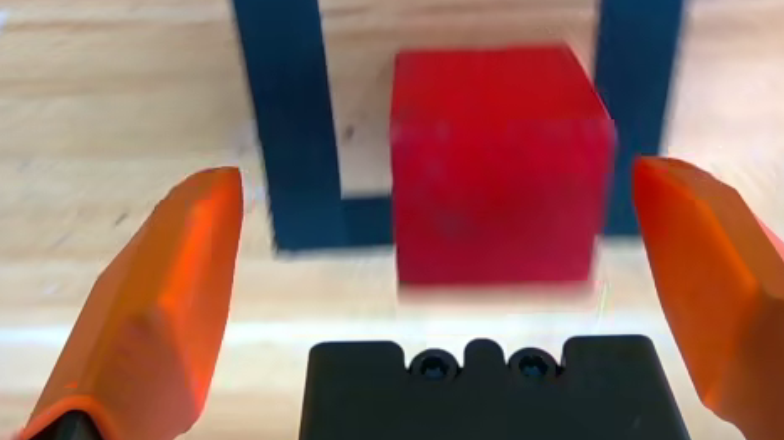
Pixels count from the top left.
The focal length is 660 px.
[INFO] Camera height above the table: 0.144 m
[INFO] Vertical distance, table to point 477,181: 0.042 m
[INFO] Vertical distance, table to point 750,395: 0.076 m
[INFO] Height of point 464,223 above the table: 0.042 m
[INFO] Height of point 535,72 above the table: 0.016 m
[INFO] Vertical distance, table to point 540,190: 0.042 m
